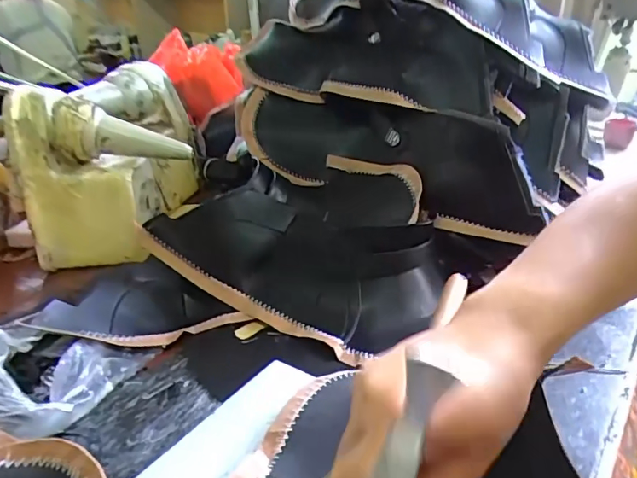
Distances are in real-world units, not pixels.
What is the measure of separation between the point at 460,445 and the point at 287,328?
0.289 meters

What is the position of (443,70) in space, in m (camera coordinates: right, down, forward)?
(0.147, -0.199, 0.578)

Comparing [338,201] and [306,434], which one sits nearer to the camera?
[306,434]

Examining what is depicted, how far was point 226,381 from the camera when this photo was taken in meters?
0.437

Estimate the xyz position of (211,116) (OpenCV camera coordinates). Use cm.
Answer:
(-21.7, -25.2, 104.7)

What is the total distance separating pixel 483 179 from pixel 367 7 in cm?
27.0

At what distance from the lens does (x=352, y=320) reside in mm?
466

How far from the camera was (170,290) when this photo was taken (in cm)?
56.5

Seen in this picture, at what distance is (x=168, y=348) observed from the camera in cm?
50.0

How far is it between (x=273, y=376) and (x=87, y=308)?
0.699ft

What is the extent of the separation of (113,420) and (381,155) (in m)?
0.400

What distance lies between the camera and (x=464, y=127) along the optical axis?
0.530m

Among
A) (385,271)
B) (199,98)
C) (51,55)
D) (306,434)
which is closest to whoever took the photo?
(306,434)

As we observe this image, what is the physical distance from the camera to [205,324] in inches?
20.54

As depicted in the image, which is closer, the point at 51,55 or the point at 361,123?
the point at 361,123

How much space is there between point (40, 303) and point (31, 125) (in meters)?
0.193

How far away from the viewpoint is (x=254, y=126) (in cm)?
68.5

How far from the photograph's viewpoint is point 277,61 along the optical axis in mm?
693

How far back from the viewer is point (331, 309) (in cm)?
48.0

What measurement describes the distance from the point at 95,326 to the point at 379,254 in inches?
11.04

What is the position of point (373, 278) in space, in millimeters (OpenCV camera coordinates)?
(56, 40, 502)

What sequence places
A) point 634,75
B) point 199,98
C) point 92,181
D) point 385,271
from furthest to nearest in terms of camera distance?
1. point 634,75
2. point 199,98
3. point 92,181
4. point 385,271
